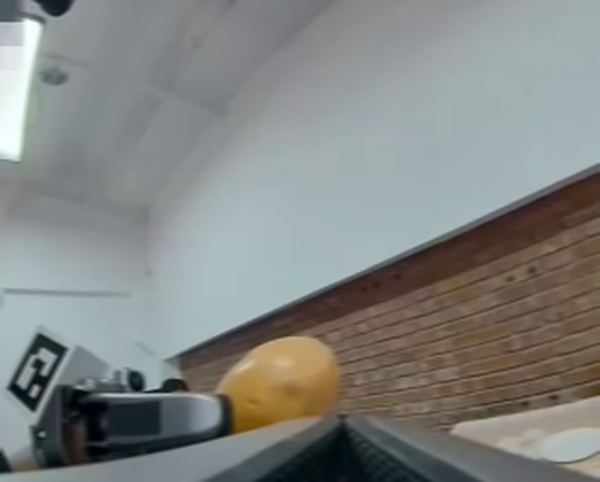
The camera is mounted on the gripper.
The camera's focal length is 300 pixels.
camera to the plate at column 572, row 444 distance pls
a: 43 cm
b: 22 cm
a: 43 cm
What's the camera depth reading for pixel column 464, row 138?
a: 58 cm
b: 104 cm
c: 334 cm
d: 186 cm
b: 104 cm
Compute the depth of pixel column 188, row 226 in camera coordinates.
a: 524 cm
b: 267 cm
b: 267 cm
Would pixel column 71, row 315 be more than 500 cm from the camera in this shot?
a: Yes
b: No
b: No
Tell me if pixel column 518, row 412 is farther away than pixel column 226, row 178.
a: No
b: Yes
a: No
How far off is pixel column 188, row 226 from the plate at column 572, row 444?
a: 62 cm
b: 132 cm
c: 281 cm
c: 281 cm
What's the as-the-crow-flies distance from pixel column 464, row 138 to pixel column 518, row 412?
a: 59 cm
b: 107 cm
b: 107 cm
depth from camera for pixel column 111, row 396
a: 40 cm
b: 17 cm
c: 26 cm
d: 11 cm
b: 17 cm
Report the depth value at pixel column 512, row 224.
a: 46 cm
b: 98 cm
b: 98 cm
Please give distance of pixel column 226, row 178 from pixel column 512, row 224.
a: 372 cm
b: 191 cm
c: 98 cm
b: 191 cm
